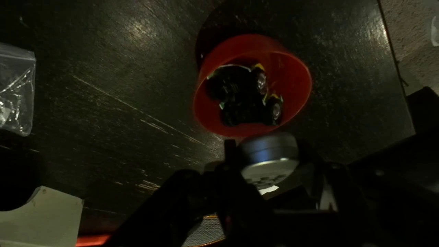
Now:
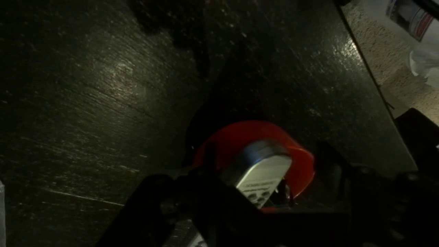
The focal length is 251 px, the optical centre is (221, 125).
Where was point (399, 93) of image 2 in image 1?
[417, 72]
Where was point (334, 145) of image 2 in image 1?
[335, 84]
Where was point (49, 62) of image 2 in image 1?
out of view
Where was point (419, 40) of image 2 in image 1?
out of view
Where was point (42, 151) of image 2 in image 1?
[68, 30]
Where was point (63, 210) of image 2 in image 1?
[82, 101]
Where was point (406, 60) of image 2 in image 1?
[428, 27]
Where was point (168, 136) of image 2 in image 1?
[180, 38]
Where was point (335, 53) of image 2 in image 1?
out of view
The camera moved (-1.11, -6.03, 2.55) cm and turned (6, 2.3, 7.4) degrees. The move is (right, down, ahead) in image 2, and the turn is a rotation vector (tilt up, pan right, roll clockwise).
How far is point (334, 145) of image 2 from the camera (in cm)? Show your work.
Same point in image 1: (335, 84)
Lens distortion: small
With the camera's turn undone = (335, 84) rotated by (-6, -2.3, -7.4) degrees = (317, 98)
Disparity in y = 98 - 145 = -47 px
Pixels from centre = 98 - 125 = -27 px
Depth = (focal length · move down - pixels from centre · move ahead) / disparity = (251 · (-6.03) - (-27) · 2.55) / (-47) = (-1513.53 - (-68.85)) / (-47) = -1444.68 / (-47) = 30.7 cm
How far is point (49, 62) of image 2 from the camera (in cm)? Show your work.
Same point in image 1: out of view, so can't triangulate
Estimated depth ≈ 15.1 cm
